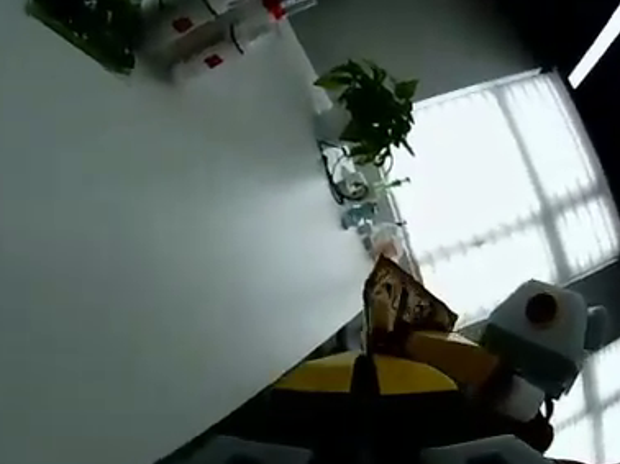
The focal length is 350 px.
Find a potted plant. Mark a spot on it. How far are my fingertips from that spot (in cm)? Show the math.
Where the fingertips would meet: at (354, 329), depth ≈ 12.4 cm
Potted plant: at (379, 100), depth ≈ 112.5 cm
Ahead = object depth − fingertip depth = 112.5 − 12.4 = 100.1 cm
Right of the fingertips ≈ 6.5 cm
Down from the fingertips ≈ -36.6 cm
Distance = √(ahead² + right² + down²) = √(100.1² + 6.5² + (-36.6)²) = 106.8 cm
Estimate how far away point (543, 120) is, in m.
2.502
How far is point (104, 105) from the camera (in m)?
0.196
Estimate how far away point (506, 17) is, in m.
2.633
